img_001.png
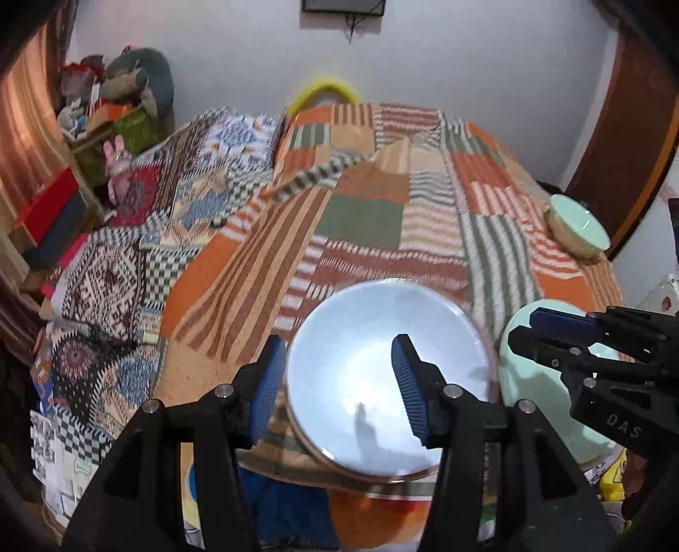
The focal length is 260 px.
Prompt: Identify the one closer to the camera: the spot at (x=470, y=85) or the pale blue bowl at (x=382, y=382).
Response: The pale blue bowl at (x=382, y=382).

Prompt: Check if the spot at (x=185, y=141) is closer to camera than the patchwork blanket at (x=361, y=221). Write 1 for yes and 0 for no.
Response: 0

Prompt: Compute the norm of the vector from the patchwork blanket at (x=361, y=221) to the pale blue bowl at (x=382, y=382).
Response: Roughly 9.0 in.

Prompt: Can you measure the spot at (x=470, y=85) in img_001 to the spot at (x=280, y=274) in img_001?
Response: Roughly 64.4 in.

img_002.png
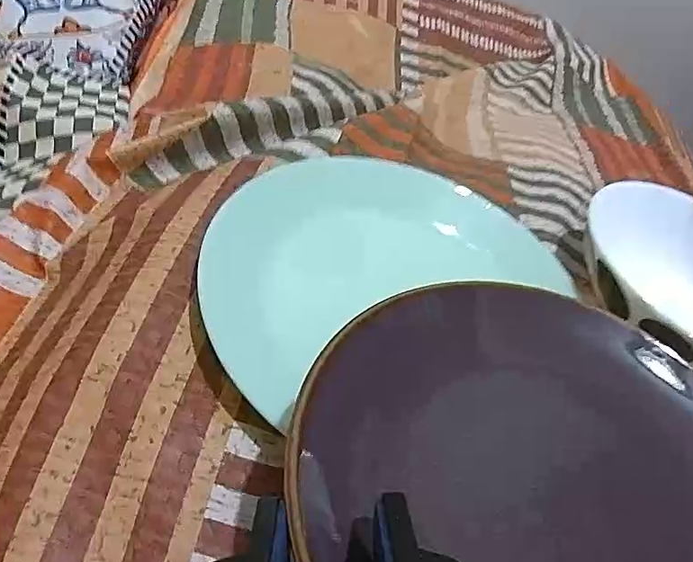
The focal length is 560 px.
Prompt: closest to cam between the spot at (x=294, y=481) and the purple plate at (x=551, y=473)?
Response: The spot at (x=294, y=481).

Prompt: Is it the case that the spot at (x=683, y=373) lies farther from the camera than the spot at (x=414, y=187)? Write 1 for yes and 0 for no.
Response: 0

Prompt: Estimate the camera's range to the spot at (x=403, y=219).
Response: Roughly 10.8 in.

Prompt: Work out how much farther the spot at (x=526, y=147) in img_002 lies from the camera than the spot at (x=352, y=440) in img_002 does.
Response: Roughly 11.2 in.

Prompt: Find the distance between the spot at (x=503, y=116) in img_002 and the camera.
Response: Roughly 18.8 in.

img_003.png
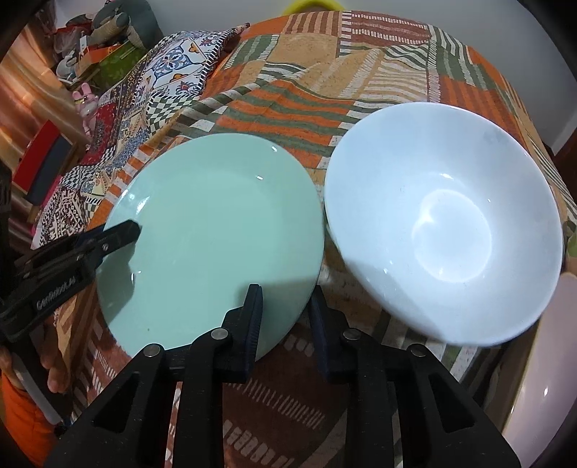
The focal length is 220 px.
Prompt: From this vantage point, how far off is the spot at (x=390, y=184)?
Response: Roughly 4.7 in.

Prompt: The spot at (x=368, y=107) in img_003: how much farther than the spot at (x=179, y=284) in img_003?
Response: Roughly 1.5 in.

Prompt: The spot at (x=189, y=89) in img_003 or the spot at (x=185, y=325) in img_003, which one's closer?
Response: The spot at (x=185, y=325) in img_003.

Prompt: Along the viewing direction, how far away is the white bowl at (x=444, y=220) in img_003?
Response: Roughly 4.5 in.

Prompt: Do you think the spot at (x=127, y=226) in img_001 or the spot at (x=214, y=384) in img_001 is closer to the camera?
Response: The spot at (x=214, y=384) in img_001.

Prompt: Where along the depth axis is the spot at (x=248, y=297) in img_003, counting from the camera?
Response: Roughly 4.1 in.

